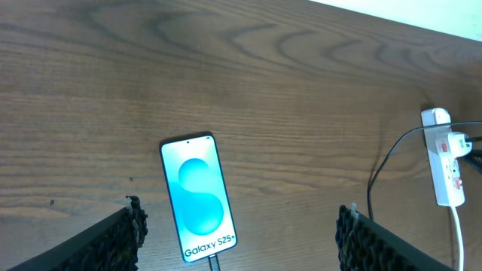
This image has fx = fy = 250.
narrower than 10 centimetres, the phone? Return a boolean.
True
